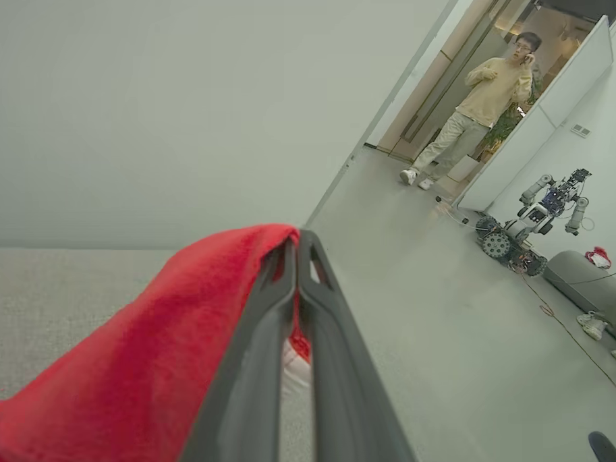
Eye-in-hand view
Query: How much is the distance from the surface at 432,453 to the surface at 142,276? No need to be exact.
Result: Looks like 0.4 m.
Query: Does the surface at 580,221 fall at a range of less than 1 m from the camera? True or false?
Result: False
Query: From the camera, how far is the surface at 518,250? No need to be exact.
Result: Approximately 2.4 m.
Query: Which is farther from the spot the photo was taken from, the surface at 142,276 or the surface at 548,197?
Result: the surface at 548,197
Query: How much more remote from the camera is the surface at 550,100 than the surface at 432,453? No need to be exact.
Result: 2.1 m, approximately.
